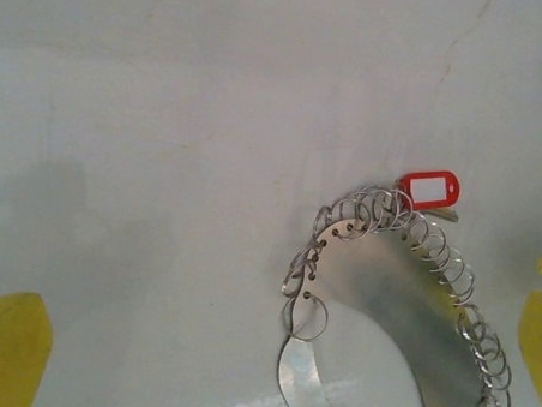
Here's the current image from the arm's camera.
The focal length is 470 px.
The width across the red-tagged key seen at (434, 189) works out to 2.3 centimetres.
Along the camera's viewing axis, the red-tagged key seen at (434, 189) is 29.0 centimetres out.
